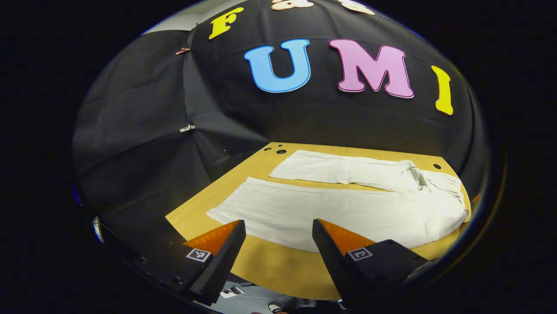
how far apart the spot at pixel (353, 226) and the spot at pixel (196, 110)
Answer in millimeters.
999
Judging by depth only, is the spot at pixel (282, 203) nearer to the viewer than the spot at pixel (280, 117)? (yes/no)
Yes.
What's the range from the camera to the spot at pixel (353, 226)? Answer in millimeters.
258
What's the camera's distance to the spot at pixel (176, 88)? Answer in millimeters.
588
